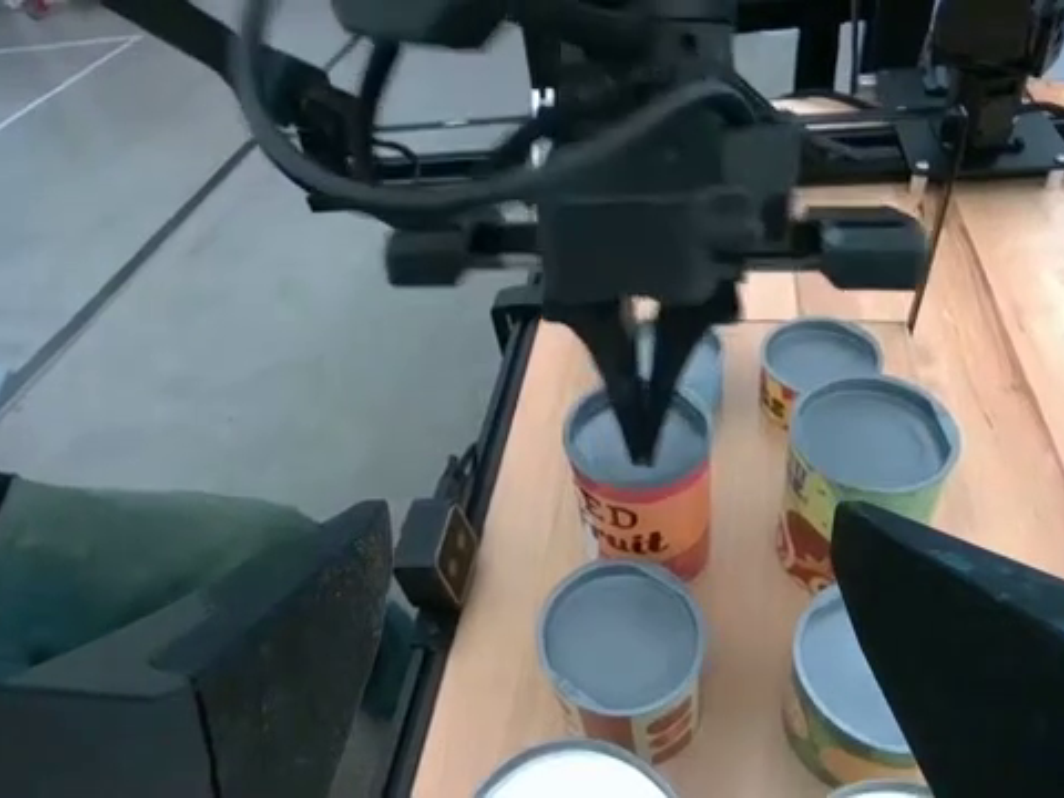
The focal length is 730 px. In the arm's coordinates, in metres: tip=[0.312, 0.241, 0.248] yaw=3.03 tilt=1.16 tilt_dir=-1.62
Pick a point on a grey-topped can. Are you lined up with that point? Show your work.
Grey-topped can: pixel (621, 621)
Going straight down, the gripper lands: below the image
Gap right in the image ≈ -0.012 m
Gap up in the image ≈ 0.081 m
Image right, in the arm's axes = (cos(yaw), sin(yaw)) = (cos(3.03), sin(3.03)) = (-0.994, 0.111)
Image up, in the arm's axes = (-sin(yaw), cos(yaw)) = (-0.111, -0.994)
Move = gap right * image right + gap up * image up = -0.012 * (-0.994, 0.111) + 0.081 * (-0.111, -0.994) = (0.003, -0.082) m
Goal = tip + move = (0.312, 0.241) + (0.003, -0.082) = (0.315, 0.159) m
Length of the move = sqrt(0.003^2 + (-0.082)^2) = 0.082 m
Lined up (within 0.02 m)? 0.082 >= 0.02, so no
